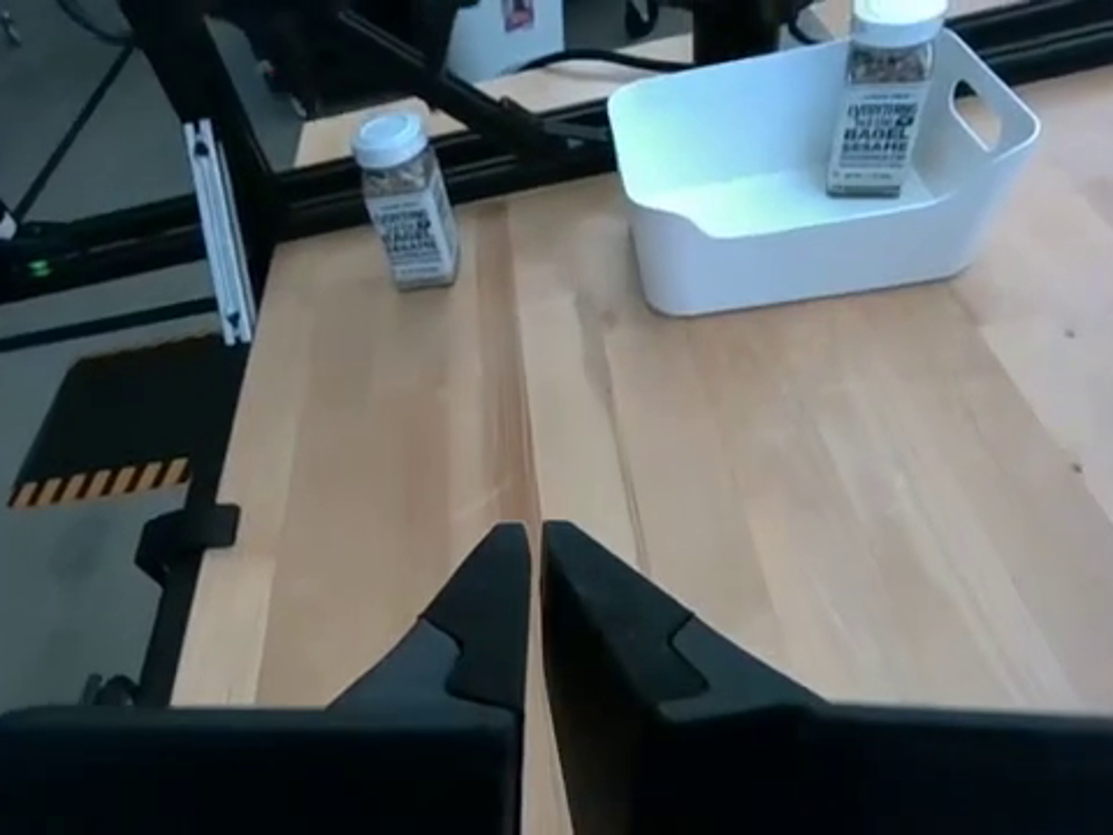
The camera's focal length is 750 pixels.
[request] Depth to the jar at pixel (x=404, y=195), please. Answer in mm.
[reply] I'd estimate 450 mm.
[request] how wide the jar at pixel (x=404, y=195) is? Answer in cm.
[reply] About 4.7 cm across.
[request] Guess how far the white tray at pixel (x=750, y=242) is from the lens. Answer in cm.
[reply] The camera is 38.7 cm from the white tray at pixel (x=750, y=242).
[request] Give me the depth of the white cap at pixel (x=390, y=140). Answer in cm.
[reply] Somewhere near 43.0 cm.
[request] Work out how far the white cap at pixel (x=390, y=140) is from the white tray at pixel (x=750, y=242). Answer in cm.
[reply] My estimate is 20.7 cm.
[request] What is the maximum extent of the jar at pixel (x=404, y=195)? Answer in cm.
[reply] 10.8 cm end to end.
